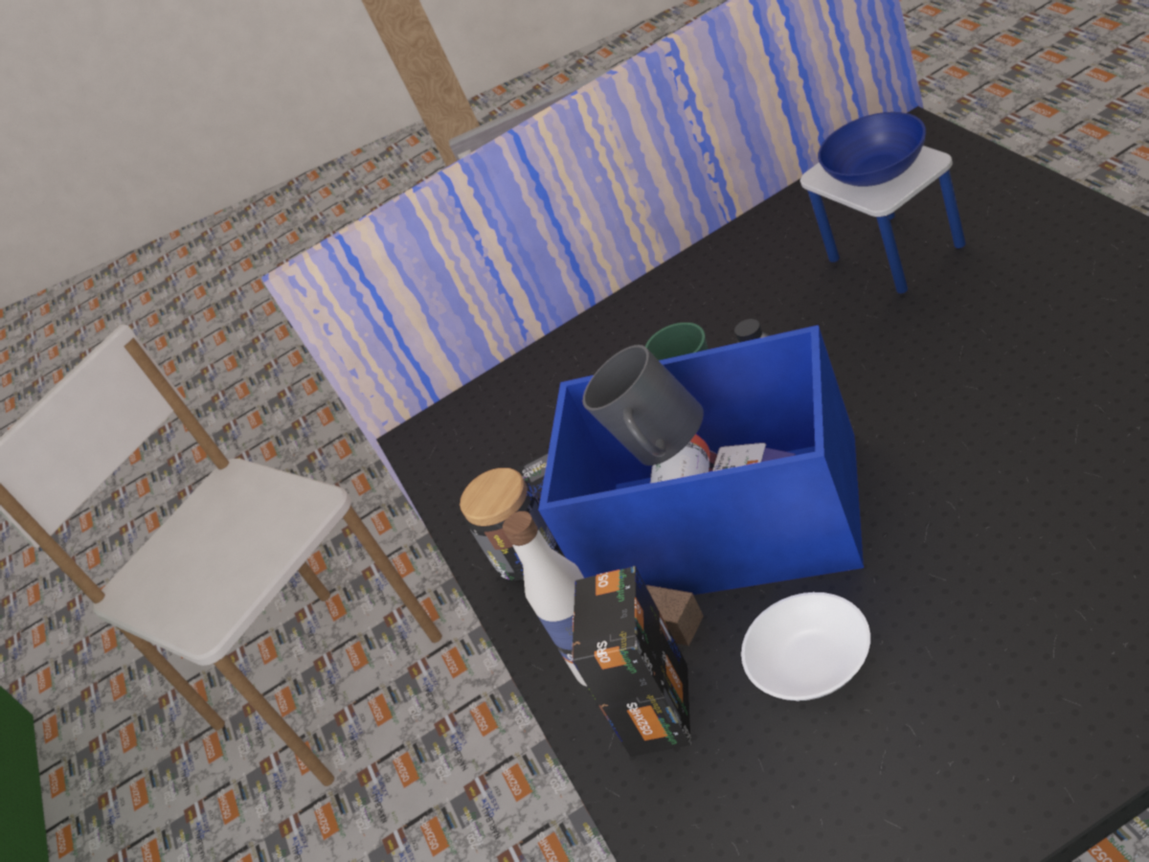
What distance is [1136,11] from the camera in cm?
360.3

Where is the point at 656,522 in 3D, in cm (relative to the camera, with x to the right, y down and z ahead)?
(8.5, 9.5, 134.4)

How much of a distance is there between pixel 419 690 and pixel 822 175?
61.06 inches

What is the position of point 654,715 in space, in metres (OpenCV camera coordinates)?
(0.077, 0.273, 1.248)

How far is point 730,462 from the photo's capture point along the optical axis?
4.727 ft

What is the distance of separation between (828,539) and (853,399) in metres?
0.267

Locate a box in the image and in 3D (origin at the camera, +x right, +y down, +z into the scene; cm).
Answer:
[631,662], at (5.2, 21.2, 119.4)

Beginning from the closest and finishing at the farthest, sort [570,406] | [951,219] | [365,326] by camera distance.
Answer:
[570,406] → [951,219] → [365,326]

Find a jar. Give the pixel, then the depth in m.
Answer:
(491, 512), 1.464 m

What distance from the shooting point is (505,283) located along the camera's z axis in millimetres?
1817

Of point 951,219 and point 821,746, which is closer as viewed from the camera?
point 821,746

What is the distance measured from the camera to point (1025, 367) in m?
1.479

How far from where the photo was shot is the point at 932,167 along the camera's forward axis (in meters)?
1.591

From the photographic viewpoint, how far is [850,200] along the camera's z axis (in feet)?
5.263

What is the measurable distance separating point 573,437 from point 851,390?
1.145 ft

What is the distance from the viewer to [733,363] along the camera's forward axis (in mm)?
1436

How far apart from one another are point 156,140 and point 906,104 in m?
3.488

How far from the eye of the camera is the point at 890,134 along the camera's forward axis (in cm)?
164.3

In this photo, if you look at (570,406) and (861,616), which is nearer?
(861,616)
